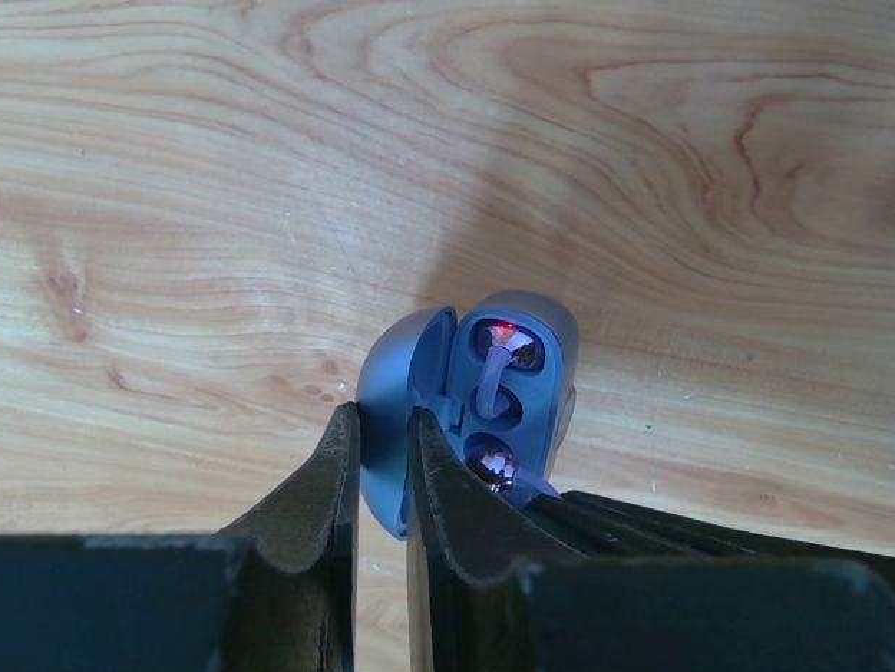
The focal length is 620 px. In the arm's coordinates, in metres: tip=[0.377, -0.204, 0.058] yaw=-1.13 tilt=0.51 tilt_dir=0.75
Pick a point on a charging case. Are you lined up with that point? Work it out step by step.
Charging case: at (532, 389)
Going straight down, the gripper lands at: (412, 349)
Gap right in the image ≈ 0.033 m
Gap up in the image ≈ 0.012 m, after correcting for the viewing angle (in raw pixels, the point is below the landing spot)
Image right, in the arm's axes = (cos(yaw), sin(yaw)) = (cos(-1.13), sin(-1.13)) = (0.427, -0.904)
Image up, in the arm's axes = (-sin(yaw), cos(yaw)) = (0.904, 0.427)
Move = gap right · image right + gap up · image up = 0.033 · (0.427, -0.904) + 0.012 · (0.904, 0.427) = (0.025, -0.025) m
New position = tip + move = (0.377, -0.204) + (0.025, -0.025) = (0.402, -0.229) m
Distance to move = √(0.025² + (-0.025)²) = 0.035 m
Lined up (within 0.02 m)? 0.035 ≥ 0.02, so no
